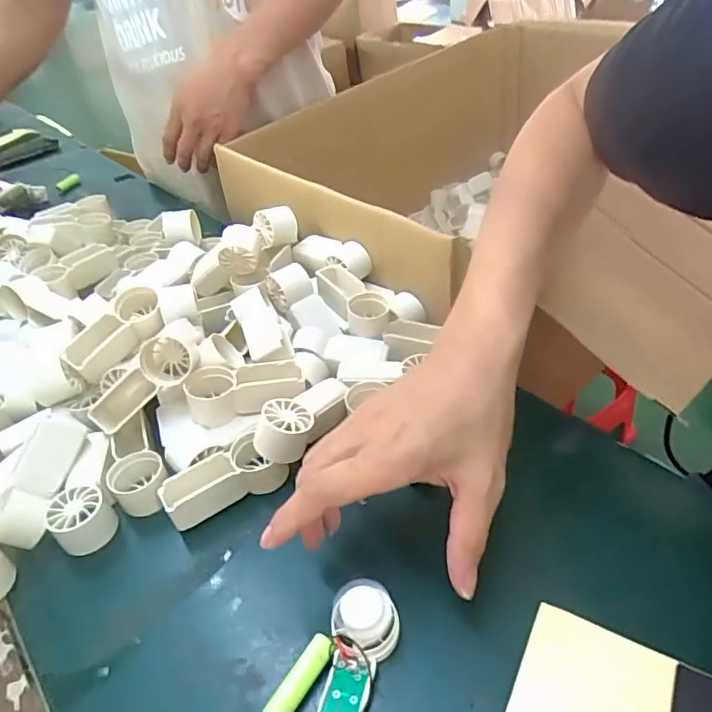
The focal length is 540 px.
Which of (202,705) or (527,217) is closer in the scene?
(202,705)

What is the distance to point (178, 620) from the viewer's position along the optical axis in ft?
1.16

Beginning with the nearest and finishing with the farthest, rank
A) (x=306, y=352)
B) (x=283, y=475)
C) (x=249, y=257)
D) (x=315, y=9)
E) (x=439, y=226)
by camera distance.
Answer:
1. (x=283, y=475)
2. (x=306, y=352)
3. (x=249, y=257)
4. (x=315, y=9)
5. (x=439, y=226)

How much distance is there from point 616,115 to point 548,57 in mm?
859

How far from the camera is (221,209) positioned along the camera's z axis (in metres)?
0.94

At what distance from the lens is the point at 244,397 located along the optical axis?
0.44m

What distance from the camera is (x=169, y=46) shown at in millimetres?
762

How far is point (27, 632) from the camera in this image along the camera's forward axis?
1.175 ft

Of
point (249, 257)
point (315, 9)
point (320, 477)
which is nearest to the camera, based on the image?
point (320, 477)

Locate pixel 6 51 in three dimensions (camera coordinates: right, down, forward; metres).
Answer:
(-0.638, -0.558, 1.018)

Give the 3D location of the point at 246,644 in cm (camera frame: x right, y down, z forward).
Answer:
(-6.7, 17.8, 33.8)

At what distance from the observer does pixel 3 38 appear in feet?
3.22

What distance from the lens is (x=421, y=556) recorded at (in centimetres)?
37.7

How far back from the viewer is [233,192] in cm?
83.1

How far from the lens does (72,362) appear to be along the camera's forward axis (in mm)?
455

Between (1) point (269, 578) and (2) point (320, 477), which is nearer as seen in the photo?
(2) point (320, 477)

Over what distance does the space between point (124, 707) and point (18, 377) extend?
31.6 centimetres

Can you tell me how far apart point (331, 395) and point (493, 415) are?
0.537 ft

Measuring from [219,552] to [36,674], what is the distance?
123mm

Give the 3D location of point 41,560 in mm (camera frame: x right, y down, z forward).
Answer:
(-222, 145, 393)

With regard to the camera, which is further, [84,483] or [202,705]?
[84,483]

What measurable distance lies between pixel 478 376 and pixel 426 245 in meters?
0.20

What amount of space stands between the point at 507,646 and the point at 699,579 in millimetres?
136
